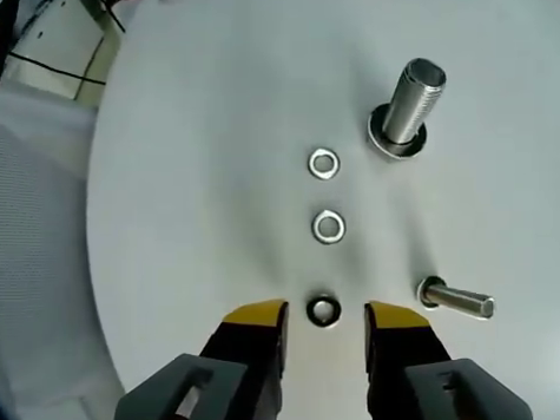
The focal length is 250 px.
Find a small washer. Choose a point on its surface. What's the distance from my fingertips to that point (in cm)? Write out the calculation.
Where the fingertips would meet: at (322, 311), depth ≈ 12.5 cm
Small washer: at (323, 153), depth ≈ 14.9 cm
Forward = object depth - fingertip depth = 14.9 - 12.5 = 2.4 cm
Right of the fingertips ≈ 0.1 cm
Down from the fingertips ≈ -8.7 cm
Distance = sqrt(forward^2 + right^2 + down^2) = sqrt(2.4^2 + 0.1^2 + (-8.7)^2) = 9.0 cm
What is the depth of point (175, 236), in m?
0.142
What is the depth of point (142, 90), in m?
0.174
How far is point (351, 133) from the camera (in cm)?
15.3
